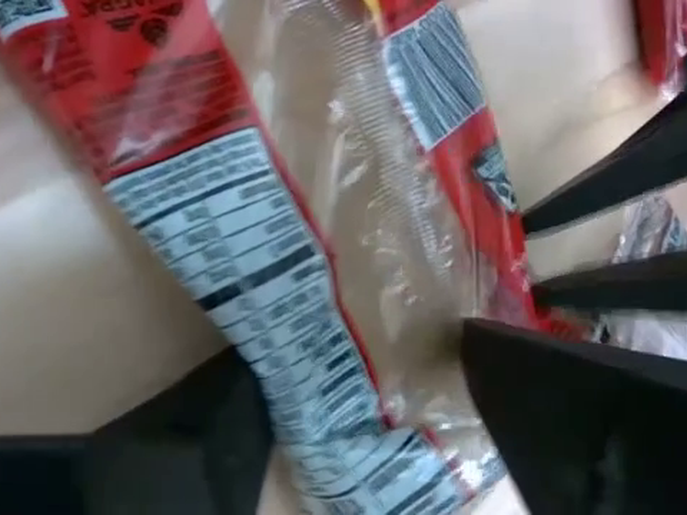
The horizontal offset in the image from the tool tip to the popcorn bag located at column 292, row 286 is 1.6 cm to the left.
